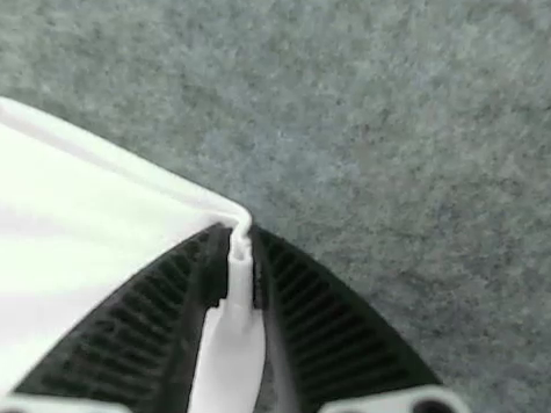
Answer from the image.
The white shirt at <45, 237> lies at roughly 11.6 centimetres from the camera.
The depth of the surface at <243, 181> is 11.6 centimetres.
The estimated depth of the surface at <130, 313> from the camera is 9.6 centimetres.
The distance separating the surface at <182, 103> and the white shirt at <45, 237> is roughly 4.2 centimetres.
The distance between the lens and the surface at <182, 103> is 11.1 centimetres.
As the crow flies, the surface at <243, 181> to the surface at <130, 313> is 3.7 centimetres.
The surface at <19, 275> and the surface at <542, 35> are 12.2 centimetres apart.
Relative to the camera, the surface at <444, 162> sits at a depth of 11.5 centimetres.
